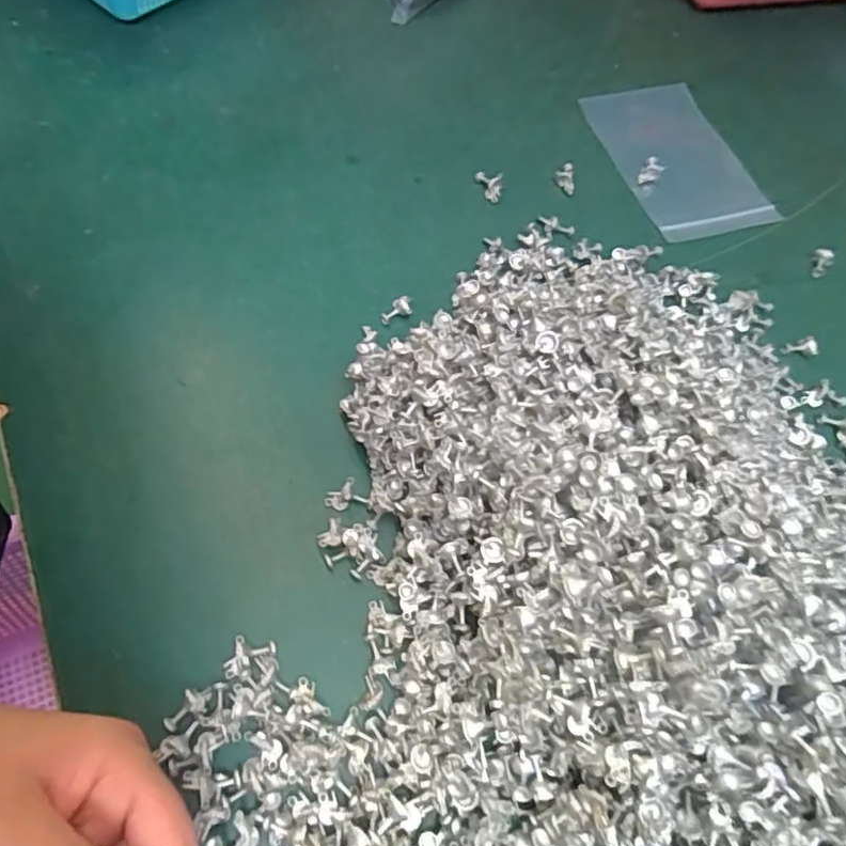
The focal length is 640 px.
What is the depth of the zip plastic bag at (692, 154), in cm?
39.8
